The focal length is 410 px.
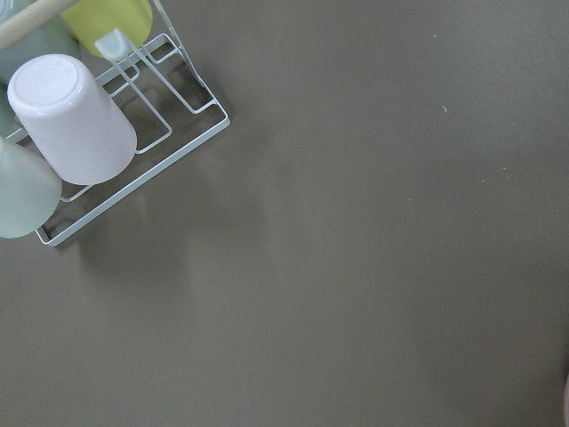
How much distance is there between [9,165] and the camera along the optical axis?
0.30 meters

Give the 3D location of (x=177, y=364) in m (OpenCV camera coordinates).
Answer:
(-0.102, 0.141, 0.393)

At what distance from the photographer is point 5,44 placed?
11.42 inches

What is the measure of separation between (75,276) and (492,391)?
1.352 ft

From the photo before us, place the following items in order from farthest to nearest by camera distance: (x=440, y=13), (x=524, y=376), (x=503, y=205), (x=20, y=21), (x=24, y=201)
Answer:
(x=440, y=13) > (x=503, y=205) > (x=524, y=376) > (x=24, y=201) > (x=20, y=21)

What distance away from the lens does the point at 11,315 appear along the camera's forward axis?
0.41 meters

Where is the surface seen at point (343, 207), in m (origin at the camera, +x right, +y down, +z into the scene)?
(0.059, -0.008, 0.416)

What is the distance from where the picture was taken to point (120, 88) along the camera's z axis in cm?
45.6

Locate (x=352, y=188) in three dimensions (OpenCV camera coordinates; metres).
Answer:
(0.069, -0.028, 0.419)

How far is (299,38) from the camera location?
461 mm

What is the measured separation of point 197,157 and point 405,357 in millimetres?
285

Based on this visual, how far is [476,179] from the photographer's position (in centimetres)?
41.2

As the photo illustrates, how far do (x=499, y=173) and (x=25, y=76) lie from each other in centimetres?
41.8

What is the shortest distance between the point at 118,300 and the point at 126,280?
0.02 m

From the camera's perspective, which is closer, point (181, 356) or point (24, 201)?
point (24, 201)

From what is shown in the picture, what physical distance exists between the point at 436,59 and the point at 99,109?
0.34 m

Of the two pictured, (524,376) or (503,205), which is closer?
(524,376)

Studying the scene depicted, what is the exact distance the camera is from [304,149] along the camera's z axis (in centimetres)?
43.2

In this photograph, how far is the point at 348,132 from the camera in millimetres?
433

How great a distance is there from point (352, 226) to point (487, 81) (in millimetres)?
212

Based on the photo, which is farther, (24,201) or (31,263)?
(31,263)

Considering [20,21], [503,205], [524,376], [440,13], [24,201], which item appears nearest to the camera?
[20,21]

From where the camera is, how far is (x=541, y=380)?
36.7cm
